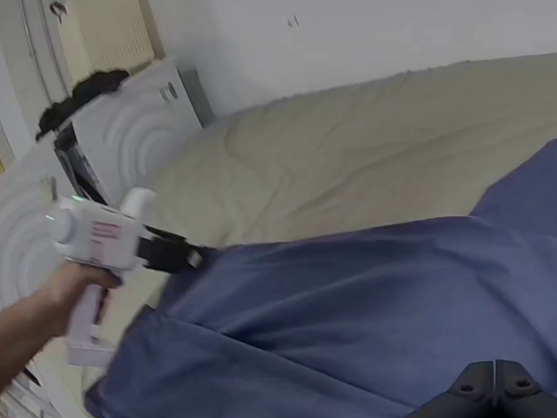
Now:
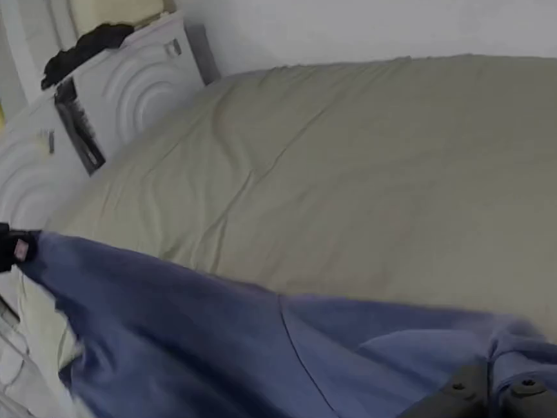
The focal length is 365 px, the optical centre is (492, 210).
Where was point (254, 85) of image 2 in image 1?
[258, 116]
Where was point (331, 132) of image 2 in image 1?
[356, 133]
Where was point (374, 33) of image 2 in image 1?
[371, 54]
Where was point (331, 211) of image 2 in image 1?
[379, 188]
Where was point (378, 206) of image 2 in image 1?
[427, 176]
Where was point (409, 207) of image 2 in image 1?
[459, 172]
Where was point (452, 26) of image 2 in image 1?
[446, 37]
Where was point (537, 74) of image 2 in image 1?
[537, 66]
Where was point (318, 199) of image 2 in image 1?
[363, 182]
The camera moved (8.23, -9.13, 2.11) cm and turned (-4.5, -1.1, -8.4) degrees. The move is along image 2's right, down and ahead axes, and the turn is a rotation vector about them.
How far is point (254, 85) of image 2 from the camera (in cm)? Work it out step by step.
In image 1: (258, 116)
Lens distortion: too large to triangulate
Depth by eye ≈ 98.8 cm
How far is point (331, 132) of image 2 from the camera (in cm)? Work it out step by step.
In image 1: (356, 133)
Lens distortion: too large to triangulate
Depth by eye ≈ 64.8 cm
